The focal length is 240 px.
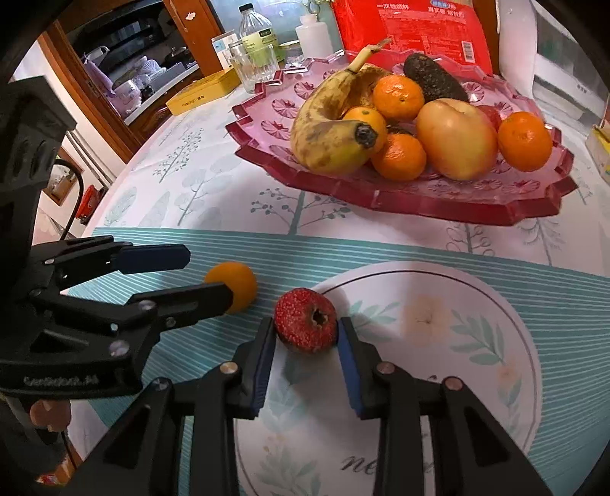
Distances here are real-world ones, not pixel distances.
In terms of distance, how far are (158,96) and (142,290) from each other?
1.454 metres

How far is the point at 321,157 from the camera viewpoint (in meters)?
0.096

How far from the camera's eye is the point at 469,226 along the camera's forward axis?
135 mm

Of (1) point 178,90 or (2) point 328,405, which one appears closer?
(2) point 328,405

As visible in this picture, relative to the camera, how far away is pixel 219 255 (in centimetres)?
17.6

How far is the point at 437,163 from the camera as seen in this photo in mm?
134

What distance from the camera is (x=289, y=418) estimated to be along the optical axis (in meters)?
0.111

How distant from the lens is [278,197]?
0.617 ft

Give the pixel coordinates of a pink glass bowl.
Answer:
(419, 198)

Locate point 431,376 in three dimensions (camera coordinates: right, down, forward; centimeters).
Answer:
(6.8, 6.2, 10.3)

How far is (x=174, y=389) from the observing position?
6.7cm

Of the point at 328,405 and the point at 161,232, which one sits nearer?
the point at 328,405

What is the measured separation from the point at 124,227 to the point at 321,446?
33.3 cm

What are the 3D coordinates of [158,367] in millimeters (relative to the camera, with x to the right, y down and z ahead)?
(-117, 83, 144)

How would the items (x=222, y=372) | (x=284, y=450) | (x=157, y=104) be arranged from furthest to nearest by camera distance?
(x=157, y=104), (x=284, y=450), (x=222, y=372)

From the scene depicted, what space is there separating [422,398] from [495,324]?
83 mm

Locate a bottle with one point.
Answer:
[257,34]

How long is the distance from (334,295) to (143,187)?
1.091ft

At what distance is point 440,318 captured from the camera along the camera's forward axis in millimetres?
116

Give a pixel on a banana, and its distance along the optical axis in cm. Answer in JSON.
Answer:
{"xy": [327, 129], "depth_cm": 9.0}

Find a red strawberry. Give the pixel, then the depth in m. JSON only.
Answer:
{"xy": [307, 320], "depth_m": 0.110}
